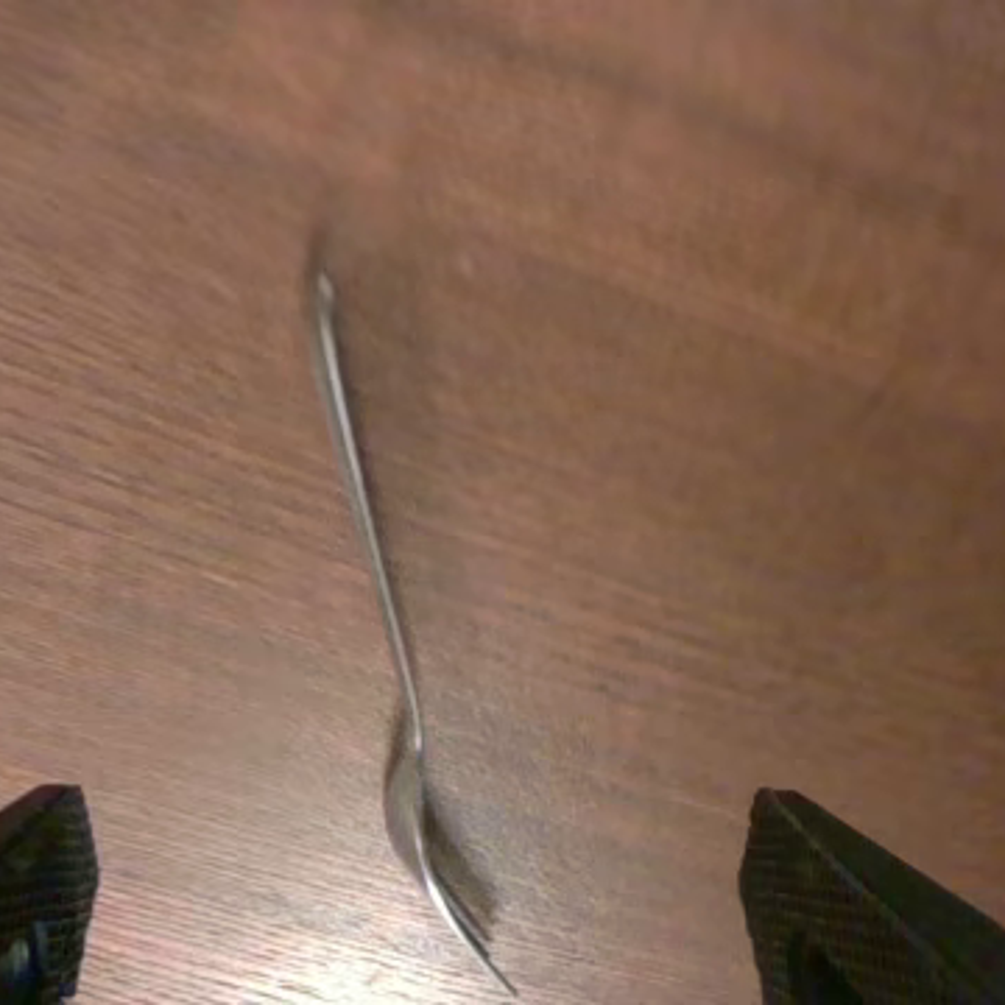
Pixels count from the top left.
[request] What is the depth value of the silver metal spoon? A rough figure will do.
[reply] 10 inches.
